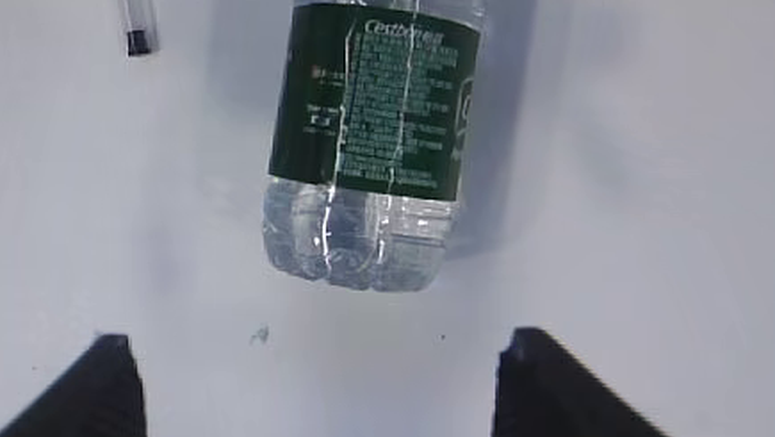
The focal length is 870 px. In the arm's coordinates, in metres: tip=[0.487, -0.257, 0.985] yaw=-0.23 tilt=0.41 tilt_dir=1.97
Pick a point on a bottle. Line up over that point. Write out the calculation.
Bottle: pixel (371, 134)
Spot straight below the gripper: (422, 214)
Gap right in the picture ≈ -0.015 m
Gap up in the picture ≈ 0.024 m
Picture right, in the arm's axes = (cos(yaw), sin(yaw)) = (cos(-0.23), sin(-0.23)) = (0.974, -0.228)
Picture up, in the arm's axes = (-sin(yaw), cos(yaw)) = (0.228, 0.974)
Move = gap right × picture right + gap up × picture up = -0.015 × (0.974, -0.228) + 0.024 × (0.228, 0.974) = (-0.009, 0.027) m
Target = tip + move = (0.487, -0.257) + (-0.009, 0.027) = (0.478, -0.230) m
Distance to move = √((-0.009)² + 0.027²) = 0.028 m
Lined up before the move (within 0.02 m)? 0.028 ≥ 0.02, so no
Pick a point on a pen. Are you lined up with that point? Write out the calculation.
Pen: pixel (141, 38)
Spot straight below the gripper: (422, 214)
Gap right in the picture ≈ -0.112 m
Gap up in the picture ≈ 0.056 m
Picture right, in the arm's axes = (cos(yaw), sin(yaw)) = (cos(-0.23), sin(-0.23)) = (0.974, -0.228)
Picture up, in the arm's axes = (-sin(yaw), cos(yaw)) = (0.228, 0.974)
Move = gap right × picture right + gap up × picture up = -0.112 × (0.974, -0.228) + 0.056 × (0.228, 0.974) = (-0.096, 0.080) m
Target = tip + move = (0.487, -0.257) + (-0.096, 0.080) = (0.391, -0.177) m
Distance to move = √((-0.096)² + 0.080²) = 0.125 m
Lined up (within 0.02 m)? 0.125 ≥ 0.02, so no
